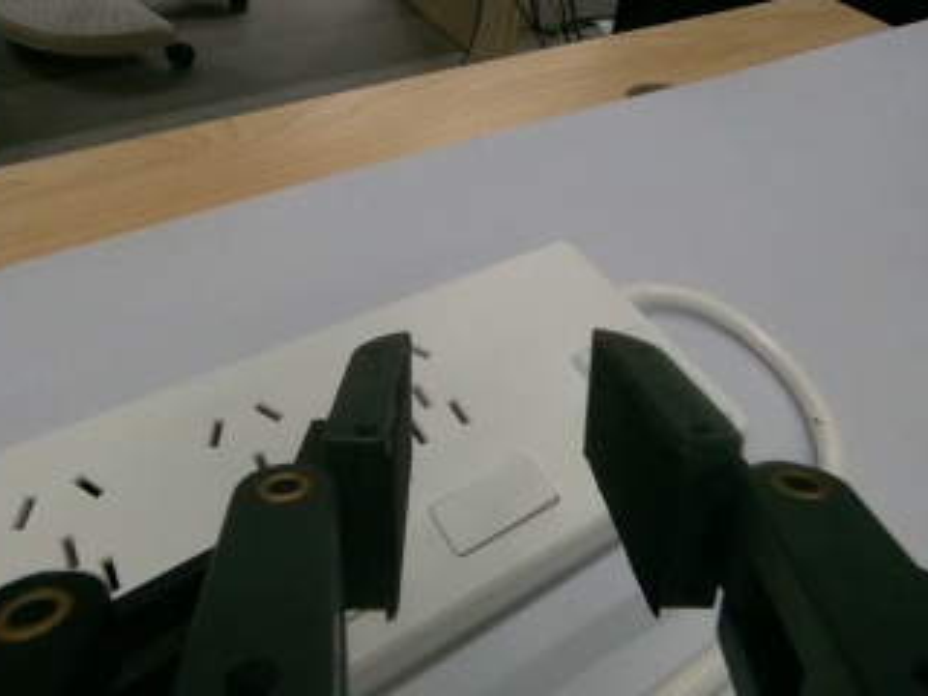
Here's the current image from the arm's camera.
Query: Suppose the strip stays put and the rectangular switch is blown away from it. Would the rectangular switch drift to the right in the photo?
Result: yes
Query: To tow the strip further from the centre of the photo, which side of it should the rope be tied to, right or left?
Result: left
